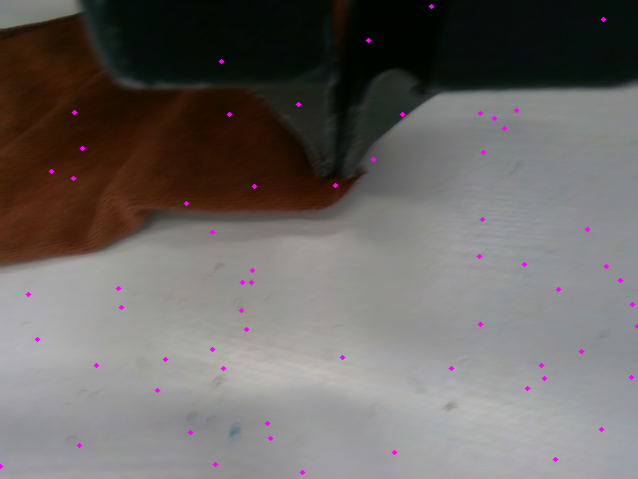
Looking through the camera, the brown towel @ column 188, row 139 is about 0.164 m away.
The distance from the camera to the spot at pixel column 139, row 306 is 0.164 m.
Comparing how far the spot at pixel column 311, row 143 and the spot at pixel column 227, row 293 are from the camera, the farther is the spot at pixel column 227, row 293.
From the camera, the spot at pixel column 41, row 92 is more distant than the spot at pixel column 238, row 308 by 0.045 m.
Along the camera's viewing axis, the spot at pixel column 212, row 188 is 0.157 m out.
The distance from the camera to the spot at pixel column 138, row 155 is 0.170 m.
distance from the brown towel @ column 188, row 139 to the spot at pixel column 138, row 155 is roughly 0.026 m
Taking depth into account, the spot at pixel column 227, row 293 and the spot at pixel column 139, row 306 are 0.040 m apart.
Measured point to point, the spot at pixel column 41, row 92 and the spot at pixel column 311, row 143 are 0.176 m apart.
